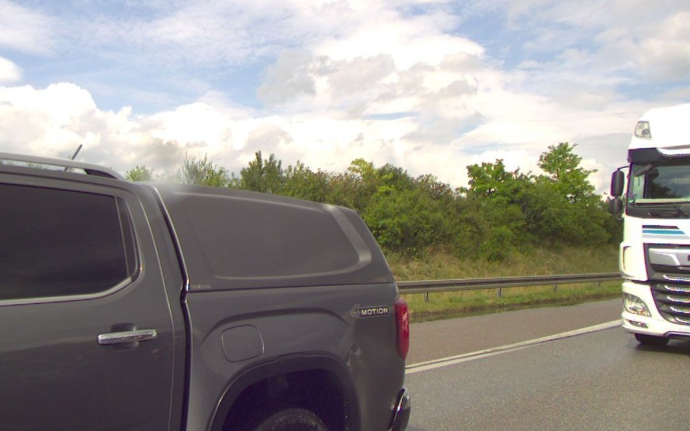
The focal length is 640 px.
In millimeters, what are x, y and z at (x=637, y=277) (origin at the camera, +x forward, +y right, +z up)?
(11029, 4490, -965)

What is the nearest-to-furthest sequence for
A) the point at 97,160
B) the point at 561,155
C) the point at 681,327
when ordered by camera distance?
the point at 97,160 < the point at 681,327 < the point at 561,155

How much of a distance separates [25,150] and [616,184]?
35.2 ft

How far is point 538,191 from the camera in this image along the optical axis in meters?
40.4

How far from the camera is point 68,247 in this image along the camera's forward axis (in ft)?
7.51

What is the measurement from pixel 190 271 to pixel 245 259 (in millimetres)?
296

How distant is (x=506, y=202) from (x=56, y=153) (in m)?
38.2

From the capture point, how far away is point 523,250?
126 feet

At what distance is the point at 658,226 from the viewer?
35.4ft

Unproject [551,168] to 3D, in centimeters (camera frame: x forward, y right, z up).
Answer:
(4938, 1436, 313)

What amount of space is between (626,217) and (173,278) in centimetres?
1024

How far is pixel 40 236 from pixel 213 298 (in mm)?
808

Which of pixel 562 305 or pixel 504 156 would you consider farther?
pixel 504 156

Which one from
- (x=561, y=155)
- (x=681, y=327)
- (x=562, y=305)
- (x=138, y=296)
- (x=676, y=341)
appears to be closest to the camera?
(x=138, y=296)

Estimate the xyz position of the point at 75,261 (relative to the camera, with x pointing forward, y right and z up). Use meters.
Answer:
(2.21, -0.98, -0.16)

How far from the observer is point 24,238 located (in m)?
2.30

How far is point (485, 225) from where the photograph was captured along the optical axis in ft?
114

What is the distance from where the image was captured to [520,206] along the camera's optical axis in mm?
39089

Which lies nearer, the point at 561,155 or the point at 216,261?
the point at 216,261

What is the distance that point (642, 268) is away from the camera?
10889mm

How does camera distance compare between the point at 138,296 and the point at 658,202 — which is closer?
the point at 138,296

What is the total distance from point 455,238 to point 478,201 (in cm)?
359

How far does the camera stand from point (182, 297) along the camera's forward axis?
2.56 meters
